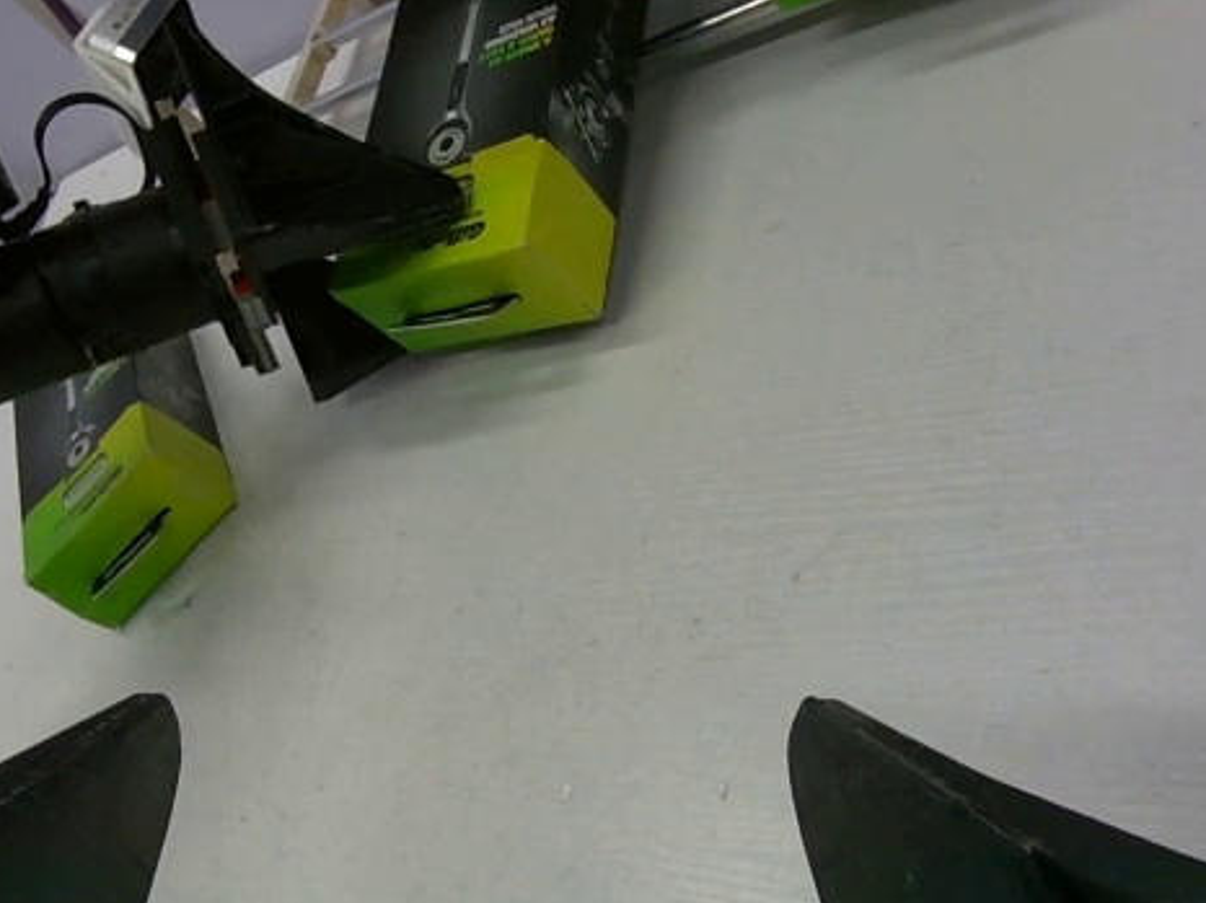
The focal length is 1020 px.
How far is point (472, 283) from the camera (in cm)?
38.2
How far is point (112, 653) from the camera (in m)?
0.524
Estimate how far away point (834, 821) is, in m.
0.129
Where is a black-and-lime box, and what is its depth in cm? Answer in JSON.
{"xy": [508, 73], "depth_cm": 38.9}
